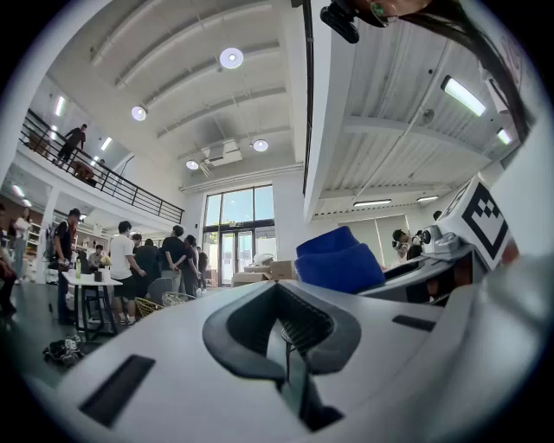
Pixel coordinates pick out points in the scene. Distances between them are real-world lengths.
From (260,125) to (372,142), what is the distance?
14.390 feet

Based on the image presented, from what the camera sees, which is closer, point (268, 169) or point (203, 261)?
point (203, 261)

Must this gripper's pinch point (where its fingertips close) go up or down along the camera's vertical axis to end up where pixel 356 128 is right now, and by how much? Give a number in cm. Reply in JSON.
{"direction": "up", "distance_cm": 115.3}

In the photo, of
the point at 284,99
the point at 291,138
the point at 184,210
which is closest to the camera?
the point at 284,99

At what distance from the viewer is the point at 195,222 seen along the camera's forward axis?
18.335ft

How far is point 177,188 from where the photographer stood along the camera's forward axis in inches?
219.50

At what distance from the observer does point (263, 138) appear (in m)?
4.888

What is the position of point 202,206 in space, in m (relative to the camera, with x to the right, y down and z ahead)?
(-3.516, -0.632, 5.881)

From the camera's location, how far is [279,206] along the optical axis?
206.77 inches

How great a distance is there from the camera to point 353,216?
466.5cm

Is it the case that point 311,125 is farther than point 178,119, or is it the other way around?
point 178,119

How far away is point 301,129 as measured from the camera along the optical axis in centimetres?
406.1

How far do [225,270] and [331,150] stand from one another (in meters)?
5.470

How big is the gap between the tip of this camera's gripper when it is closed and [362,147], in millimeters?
2415

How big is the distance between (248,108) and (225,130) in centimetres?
133.5

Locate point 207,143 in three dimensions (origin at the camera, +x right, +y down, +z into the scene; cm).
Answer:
(-302.7, -339.9, 496.9)

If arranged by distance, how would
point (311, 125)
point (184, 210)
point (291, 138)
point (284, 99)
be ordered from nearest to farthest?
point (311, 125), point (284, 99), point (291, 138), point (184, 210)

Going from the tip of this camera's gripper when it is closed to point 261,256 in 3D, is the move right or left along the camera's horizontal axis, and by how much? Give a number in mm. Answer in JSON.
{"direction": "left", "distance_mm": 432}

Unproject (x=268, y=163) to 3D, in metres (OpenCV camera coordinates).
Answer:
(-0.291, -2.446, 5.504)

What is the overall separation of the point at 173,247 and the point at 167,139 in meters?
5.358

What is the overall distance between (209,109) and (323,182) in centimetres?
479.2

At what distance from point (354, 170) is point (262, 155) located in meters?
4.554

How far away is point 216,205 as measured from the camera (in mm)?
6104

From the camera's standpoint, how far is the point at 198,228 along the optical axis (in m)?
5.461

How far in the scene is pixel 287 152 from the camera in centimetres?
558.2

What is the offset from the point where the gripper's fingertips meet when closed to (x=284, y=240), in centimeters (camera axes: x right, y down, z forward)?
(32.5, 72.1, 470.5)
